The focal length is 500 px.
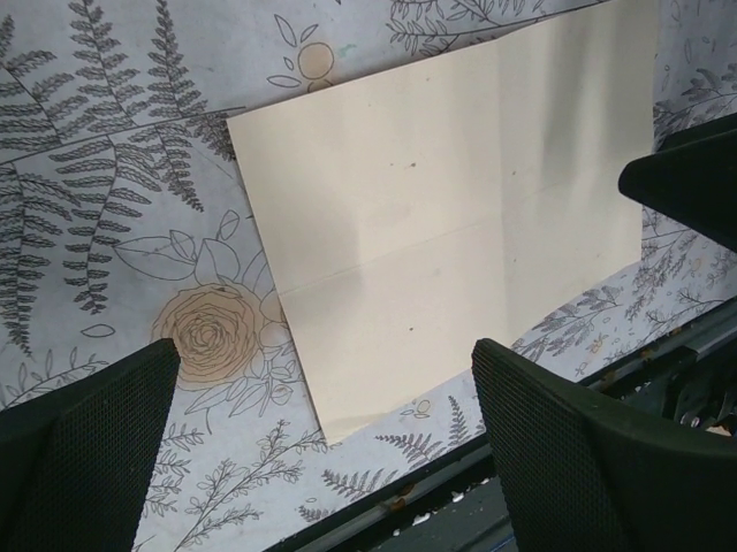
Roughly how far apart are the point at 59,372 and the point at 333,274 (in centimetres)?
9.8

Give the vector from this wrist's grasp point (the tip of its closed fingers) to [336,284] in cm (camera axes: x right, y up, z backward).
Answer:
(0.0, 1.7, -4.2)

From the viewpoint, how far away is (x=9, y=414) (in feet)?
0.274

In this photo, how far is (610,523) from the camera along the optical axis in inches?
3.16

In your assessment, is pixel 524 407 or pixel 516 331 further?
pixel 516 331

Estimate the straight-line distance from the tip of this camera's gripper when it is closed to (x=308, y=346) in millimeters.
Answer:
47

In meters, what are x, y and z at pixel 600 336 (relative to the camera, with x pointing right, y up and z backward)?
(0.137, -0.036, -0.303)

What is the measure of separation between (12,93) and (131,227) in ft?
0.148

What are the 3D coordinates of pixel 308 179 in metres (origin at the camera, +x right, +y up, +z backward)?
(-0.021, 0.033, -0.170)

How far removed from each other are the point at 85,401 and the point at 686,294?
36.6 cm

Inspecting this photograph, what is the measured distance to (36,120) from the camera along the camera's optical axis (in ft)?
0.406

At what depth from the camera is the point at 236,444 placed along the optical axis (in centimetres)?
19.1

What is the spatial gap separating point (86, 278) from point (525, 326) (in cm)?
20.5

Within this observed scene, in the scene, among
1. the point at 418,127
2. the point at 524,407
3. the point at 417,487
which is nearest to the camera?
the point at 524,407

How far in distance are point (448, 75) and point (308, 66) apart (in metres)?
0.057

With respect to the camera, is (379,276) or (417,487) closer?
(379,276)

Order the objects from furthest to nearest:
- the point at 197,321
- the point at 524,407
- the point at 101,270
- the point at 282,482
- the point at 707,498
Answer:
the point at 282,482
the point at 197,321
the point at 101,270
the point at 524,407
the point at 707,498

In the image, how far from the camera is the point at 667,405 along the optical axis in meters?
0.376

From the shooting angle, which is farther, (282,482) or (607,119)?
(607,119)

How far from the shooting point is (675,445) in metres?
0.069

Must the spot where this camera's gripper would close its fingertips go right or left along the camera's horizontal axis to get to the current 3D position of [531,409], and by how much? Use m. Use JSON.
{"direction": "right", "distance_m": 0.048}

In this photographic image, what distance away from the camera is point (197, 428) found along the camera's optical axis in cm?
17.9

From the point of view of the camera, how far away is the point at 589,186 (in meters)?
0.252

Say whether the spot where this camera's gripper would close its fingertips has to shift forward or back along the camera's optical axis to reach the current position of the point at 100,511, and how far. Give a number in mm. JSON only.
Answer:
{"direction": "back", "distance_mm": 52}

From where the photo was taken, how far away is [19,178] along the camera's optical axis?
4.95 inches

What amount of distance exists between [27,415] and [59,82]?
8.9cm

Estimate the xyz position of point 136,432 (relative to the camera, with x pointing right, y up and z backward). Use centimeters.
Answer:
(-5.6, -3.8, -11.4)
